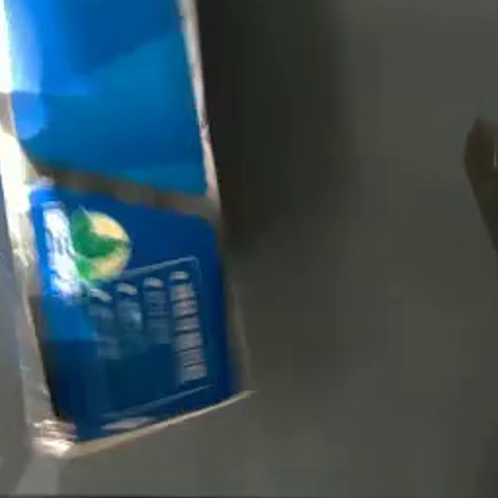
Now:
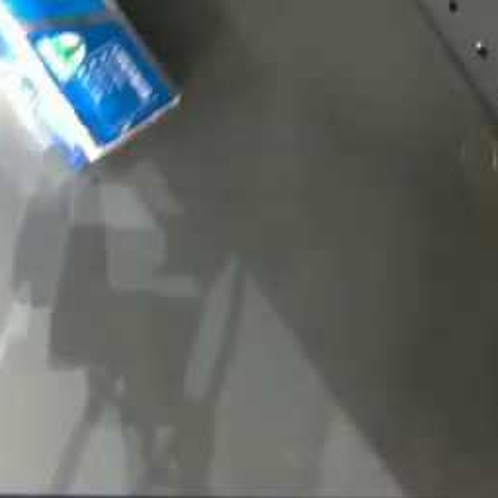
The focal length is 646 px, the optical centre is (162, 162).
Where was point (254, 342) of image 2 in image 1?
out of view
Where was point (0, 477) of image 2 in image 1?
out of view
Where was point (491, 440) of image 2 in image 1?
out of view
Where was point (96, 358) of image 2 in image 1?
out of view
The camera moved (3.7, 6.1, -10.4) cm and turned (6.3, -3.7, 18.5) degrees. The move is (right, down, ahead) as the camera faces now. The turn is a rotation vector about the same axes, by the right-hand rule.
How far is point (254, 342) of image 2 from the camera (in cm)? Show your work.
Match in image 1: out of view, so can't triangulate
Depth ≈ 24.1 cm
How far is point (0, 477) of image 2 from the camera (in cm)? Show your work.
Match in image 1: out of view, so can't triangulate
Depth ≈ 20.8 cm
